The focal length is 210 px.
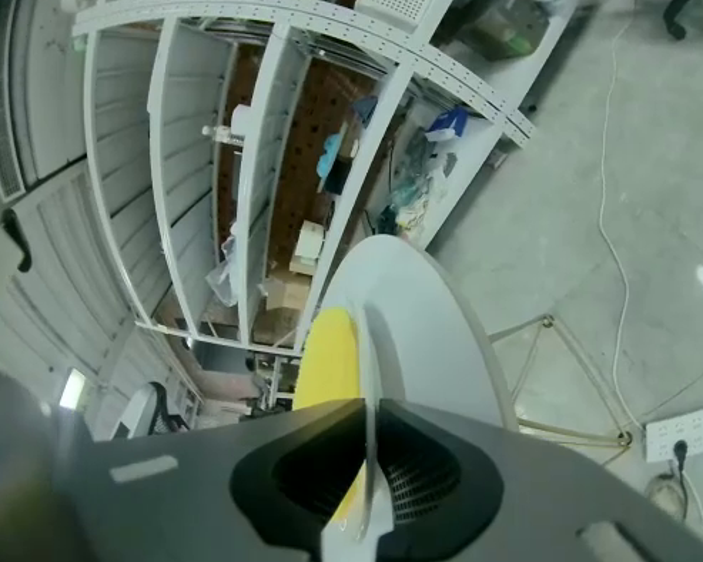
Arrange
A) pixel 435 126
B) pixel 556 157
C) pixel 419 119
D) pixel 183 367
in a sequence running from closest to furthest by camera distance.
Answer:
pixel 556 157
pixel 435 126
pixel 419 119
pixel 183 367

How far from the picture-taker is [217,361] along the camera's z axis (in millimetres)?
2329

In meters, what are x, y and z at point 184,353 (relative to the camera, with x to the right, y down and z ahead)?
(-2.727, 1.114, 2.968)

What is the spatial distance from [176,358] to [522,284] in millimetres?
4404

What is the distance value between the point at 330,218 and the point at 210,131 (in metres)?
0.665

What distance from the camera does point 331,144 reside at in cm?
83.1

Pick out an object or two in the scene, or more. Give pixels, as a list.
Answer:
- power strip (690, 430)
- plate (407, 304)
- corn (328, 347)

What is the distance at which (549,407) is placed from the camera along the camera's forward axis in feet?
1.356

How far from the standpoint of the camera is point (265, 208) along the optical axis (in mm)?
1365

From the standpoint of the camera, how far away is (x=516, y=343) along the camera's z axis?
1.897ft

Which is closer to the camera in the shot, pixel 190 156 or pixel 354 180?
pixel 354 180

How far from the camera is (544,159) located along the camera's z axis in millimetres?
572

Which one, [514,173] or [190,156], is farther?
[190,156]

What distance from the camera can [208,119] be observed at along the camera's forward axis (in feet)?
3.140

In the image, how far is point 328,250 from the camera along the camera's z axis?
3.523ft

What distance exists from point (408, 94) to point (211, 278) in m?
1.611

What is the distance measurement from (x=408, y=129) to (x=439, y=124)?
0.946 ft

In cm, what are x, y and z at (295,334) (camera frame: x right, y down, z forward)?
(-49.1, 46.2, 183.7)
